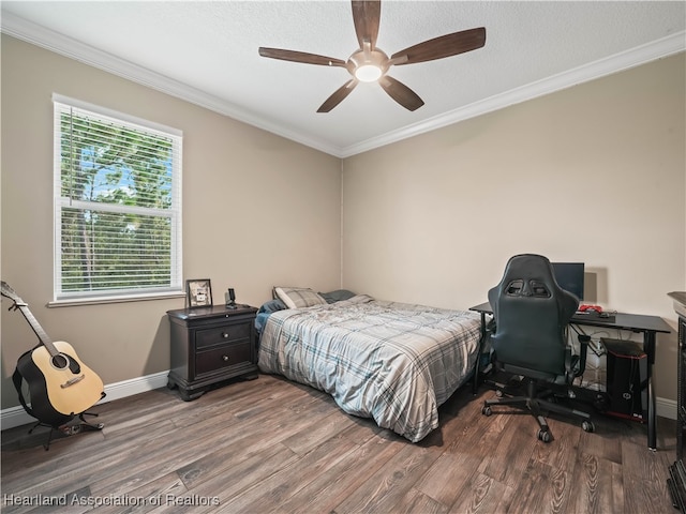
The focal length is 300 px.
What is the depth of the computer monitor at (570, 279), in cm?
250.8
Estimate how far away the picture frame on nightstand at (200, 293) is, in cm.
298.6
